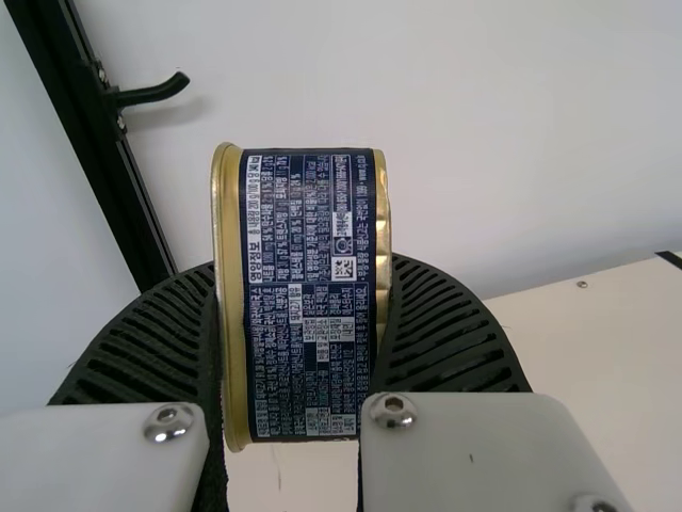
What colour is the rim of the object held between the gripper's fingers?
The rim is gold.
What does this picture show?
A gripper with black ribbed fingers is holding a tin can on its side in front of a white background.
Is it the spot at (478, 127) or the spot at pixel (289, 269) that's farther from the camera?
the spot at (478, 127)
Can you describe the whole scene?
Two black, ribbed gripper fingers with pale mounts hold a can with a dark blue label covered in small Korean print. Behind it are plain white surfaces, with a slanted black post and a black hook-like handle on the left. A pale surface with a small screw in it is on the right.
